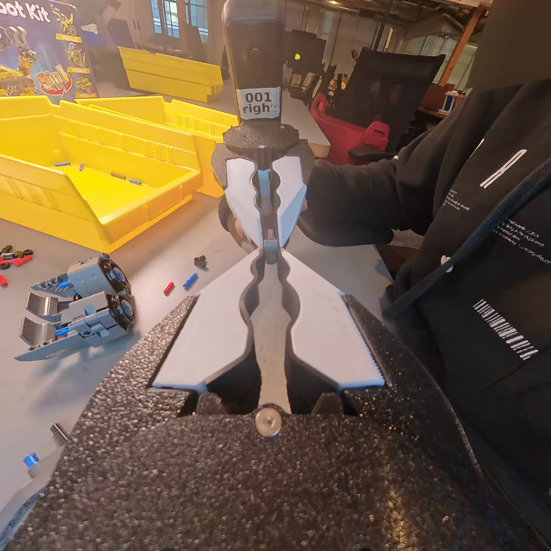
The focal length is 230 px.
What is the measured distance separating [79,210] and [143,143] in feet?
0.704

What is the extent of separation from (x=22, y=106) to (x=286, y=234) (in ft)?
1.678

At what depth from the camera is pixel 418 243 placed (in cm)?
45.6

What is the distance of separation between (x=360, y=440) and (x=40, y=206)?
357mm

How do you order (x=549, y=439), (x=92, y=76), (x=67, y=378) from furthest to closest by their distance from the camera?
1. (x=92, y=76)
2. (x=67, y=378)
3. (x=549, y=439)

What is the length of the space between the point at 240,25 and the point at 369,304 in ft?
0.937

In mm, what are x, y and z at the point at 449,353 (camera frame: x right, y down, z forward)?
(149, 67, 198)

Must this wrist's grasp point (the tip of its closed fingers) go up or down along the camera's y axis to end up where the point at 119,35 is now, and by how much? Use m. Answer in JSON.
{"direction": "up", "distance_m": 0.754}

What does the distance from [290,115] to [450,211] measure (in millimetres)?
904

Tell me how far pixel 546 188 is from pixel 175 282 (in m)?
0.328

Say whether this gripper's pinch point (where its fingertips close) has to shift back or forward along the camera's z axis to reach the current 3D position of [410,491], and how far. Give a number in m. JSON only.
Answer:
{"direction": "back", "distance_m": 0.110}

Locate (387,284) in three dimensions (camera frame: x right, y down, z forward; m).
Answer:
(0.157, 0.013, 0.324)

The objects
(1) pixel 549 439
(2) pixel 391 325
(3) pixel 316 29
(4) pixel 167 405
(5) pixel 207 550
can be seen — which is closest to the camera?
(5) pixel 207 550

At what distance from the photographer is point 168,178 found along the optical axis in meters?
0.408

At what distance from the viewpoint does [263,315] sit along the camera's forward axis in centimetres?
25.2

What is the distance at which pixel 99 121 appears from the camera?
1.266 feet

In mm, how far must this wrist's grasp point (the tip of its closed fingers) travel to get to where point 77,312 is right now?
156

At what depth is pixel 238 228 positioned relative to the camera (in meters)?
0.208

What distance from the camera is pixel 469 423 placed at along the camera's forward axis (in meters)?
0.181

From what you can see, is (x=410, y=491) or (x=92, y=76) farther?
(x=92, y=76)

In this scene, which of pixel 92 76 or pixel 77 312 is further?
pixel 92 76

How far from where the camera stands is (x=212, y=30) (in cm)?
402.3

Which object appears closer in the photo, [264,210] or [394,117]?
[264,210]

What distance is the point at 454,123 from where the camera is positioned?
0.281 meters

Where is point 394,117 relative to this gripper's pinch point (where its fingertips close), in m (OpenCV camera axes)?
(0.543, -0.708, 0.904)

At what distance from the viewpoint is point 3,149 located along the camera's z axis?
0.356 m

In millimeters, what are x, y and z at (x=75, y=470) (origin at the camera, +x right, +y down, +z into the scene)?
(-41, 40, 48)
